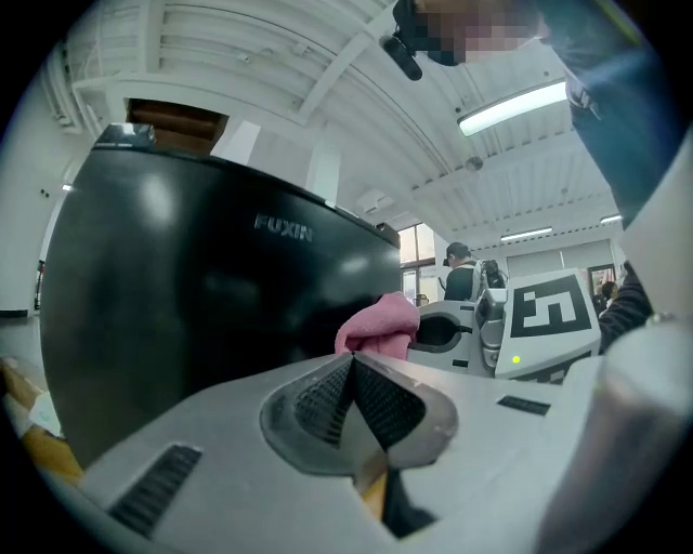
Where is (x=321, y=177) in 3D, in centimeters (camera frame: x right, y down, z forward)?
(-24.0, -79.3, 126.1)

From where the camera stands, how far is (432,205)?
269.6 cm

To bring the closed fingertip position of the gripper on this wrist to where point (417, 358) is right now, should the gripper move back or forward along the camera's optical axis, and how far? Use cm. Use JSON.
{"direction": "forward", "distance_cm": 3.1}

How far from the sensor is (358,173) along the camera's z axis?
1.888m

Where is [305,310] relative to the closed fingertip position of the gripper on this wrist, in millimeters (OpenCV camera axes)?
(-48, -18, 36)

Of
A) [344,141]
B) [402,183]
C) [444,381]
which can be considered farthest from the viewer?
[402,183]

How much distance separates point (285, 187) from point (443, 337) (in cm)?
22.8

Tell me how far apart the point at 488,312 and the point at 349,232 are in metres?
0.168

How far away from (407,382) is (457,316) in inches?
5.10

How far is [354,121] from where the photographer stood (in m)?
1.380

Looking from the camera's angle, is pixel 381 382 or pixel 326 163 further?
pixel 326 163

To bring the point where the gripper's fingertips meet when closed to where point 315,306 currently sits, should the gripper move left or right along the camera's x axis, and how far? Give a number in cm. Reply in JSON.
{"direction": "left", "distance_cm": 4.0}

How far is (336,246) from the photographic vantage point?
0.176 meters

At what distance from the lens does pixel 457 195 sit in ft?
7.658

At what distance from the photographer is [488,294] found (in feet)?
0.407

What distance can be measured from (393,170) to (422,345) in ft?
8.170

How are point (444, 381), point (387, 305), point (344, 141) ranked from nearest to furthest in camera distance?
point (444, 381) → point (387, 305) → point (344, 141)

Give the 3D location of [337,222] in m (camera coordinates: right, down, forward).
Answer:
(-0.014, -0.057, 0.182)

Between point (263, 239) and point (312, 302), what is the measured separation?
2.79 inches

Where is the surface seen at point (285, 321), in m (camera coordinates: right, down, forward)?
(-0.055, 0.043, 0.132)

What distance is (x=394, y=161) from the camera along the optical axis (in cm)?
189.7

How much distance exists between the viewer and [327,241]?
16.9 cm

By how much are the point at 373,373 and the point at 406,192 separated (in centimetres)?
267.6

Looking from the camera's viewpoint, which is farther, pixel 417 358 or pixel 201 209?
pixel 417 358

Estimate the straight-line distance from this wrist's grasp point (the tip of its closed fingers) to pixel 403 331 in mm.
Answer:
72

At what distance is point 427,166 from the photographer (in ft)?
6.161

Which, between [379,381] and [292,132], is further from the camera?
[292,132]
